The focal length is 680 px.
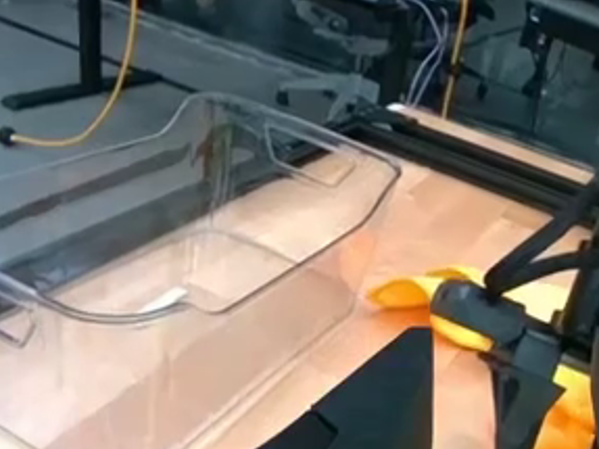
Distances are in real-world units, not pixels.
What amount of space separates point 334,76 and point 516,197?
9.710 ft

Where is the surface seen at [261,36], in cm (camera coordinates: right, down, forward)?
(-17.9, -99.7, 376.0)

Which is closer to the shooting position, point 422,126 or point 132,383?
point 132,383

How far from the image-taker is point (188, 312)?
31.2cm

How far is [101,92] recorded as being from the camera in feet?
10.749

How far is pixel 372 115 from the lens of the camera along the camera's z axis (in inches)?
32.64

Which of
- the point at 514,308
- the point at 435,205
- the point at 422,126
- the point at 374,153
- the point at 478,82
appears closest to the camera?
the point at 514,308

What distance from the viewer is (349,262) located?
44.8 centimetres

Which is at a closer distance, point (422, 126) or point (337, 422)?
point (337, 422)

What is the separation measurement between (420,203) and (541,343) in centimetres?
38.7

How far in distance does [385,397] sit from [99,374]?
0.252 meters

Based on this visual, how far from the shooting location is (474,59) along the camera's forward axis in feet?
10.297

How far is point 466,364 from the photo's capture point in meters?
0.450

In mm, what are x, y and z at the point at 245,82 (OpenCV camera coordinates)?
(-251, -709, 3555)

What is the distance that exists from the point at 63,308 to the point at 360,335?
22.5 cm

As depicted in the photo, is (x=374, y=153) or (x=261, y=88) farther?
(x=261, y=88)

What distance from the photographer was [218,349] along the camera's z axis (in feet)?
1.157

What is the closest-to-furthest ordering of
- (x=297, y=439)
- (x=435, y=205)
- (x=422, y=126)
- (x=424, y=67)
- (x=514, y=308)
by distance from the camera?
1. (x=297, y=439)
2. (x=514, y=308)
3. (x=435, y=205)
4. (x=422, y=126)
5. (x=424, y=67)

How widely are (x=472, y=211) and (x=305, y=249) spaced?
20.9cm

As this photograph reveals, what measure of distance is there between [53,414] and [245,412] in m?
0.102

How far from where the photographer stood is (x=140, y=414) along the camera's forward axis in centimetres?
32.9

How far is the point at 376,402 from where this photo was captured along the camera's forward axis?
0.077 meters

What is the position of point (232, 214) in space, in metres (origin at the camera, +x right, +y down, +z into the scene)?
(-0.052, -0.008, 0.592)
